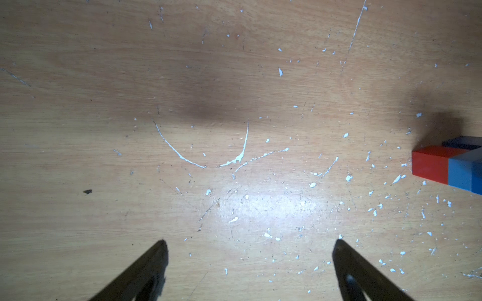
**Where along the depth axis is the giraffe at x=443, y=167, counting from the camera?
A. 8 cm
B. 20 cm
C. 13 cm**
B

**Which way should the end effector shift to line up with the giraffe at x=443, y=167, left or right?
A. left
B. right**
B

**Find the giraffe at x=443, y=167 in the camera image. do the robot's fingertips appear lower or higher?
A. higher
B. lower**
B

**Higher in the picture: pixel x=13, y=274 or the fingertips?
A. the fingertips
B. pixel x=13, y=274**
A

